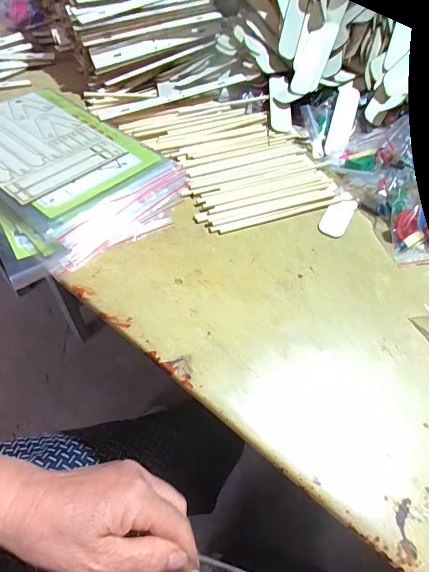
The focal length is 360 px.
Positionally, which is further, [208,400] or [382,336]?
[382,336]

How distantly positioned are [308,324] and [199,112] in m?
0.319

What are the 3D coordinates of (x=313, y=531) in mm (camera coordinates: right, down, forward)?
(231, 572, 837)

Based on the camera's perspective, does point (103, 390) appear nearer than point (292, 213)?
No

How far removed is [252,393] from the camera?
267 mm

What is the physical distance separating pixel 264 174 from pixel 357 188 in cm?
10.7

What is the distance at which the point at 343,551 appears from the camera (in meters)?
0.809

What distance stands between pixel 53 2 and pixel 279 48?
0.339 metres

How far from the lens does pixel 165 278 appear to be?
0.325 m

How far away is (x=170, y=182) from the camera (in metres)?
0.389

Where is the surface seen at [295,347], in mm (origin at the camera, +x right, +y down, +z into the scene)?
(66, 50, 294)

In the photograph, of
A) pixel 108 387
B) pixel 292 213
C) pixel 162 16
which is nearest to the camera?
pixel 292 213

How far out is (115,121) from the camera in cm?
43.9

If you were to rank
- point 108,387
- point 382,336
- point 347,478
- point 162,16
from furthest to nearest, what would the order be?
1. point 108,387
2. point 162,16
3. point 382,336
4. point 347,478

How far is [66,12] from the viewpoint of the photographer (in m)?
0.483

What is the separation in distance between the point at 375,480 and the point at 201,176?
0.330 m

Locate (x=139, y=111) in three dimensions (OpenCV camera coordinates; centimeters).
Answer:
(-9.4, -21.8, 44.9)

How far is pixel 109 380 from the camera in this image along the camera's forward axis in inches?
40.15

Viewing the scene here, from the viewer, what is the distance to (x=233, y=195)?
39.6cm

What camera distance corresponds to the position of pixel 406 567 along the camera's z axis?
0.212 metres

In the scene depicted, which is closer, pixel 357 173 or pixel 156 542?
pixel 156 542

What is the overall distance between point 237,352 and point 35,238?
8.52 inches

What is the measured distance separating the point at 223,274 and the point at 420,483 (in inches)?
8.43
